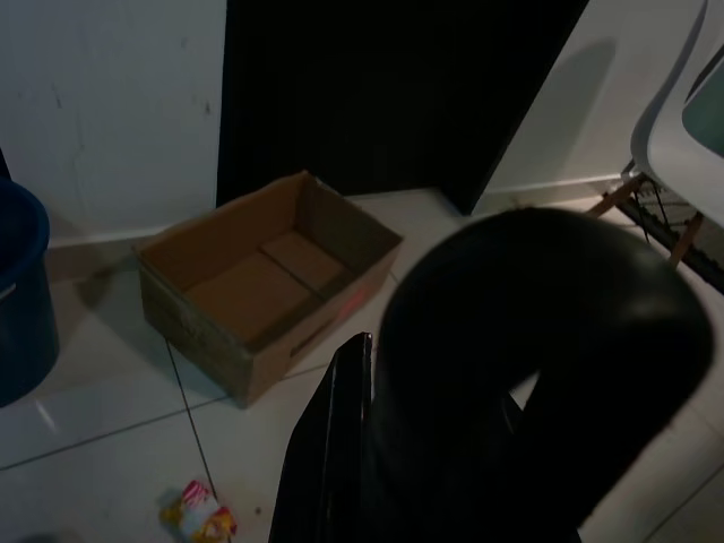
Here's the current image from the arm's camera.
Please tell me the depth of the point at (119, 338) as seen from the camera. Answer: About 874 mm.
please estimate depth for the point at (158, 146) Answer: I'd say 834 mm.
How far apart are the point at (80, 274) and the point at (178, 463) in real space, point to point? Answer: About 446 mm apart.
Estimate the real-world distance between the point at (660, 164) and the point at (241, 204). Answer: Best guess: 970 mm.
